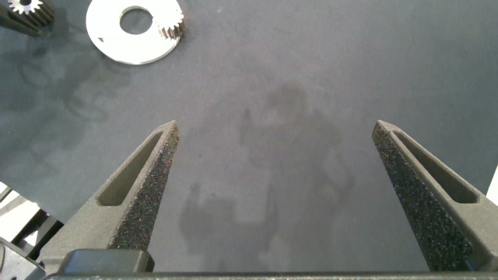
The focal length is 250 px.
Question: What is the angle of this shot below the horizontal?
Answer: Roughly 78 degrees

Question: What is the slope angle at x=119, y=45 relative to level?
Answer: Roughly 2 degrees

